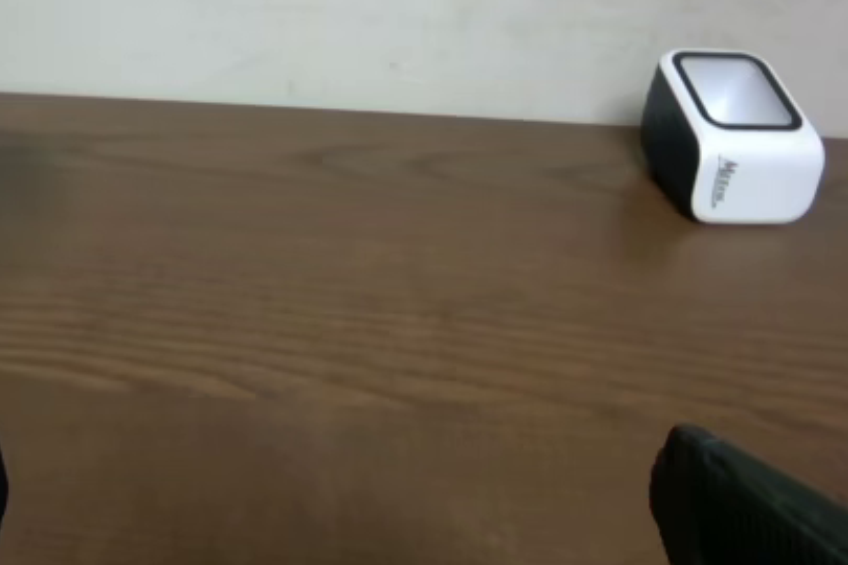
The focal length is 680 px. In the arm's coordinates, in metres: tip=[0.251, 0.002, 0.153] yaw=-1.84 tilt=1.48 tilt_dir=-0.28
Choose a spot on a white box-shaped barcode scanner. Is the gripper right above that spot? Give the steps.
White box-shaped barcode scanner: at (733, 149)
Where the gripper would land: below the picture
Error right in the picture ≈ 0.270 m
Error up in the picture ≈ 0.336 m
Picture right, in the arm's axes = (cos(yaw), sin(yaw)) = (cos(-1.84), sin(-1.84)) = (-0.266, -0.964)
Picture up, in the arm's axes = (-sin(yaw), cos(yaw)) = (0.964, -0.266)
Move = error right × picture right + error up × picture up = 0.270 × (-0.266, -0.964) + 0.336 × (0.964, -0.266) = (0.252, -0.350) m
New position = tip + move = (0.251, 0.002) + (0.252, -0.350) = (0.503, -0.348) m
Length of the move = √(0.252² + (-0.350)²) = 0.431 m
Lined up (within 0.02 m)? 0.431 ≥ 0.02, so no
